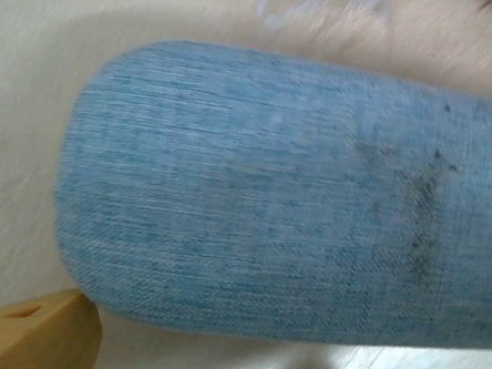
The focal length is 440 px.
Euclidean distance to the pencil case seen at column 331, row 205 from fingertips (inches) ... 0.9
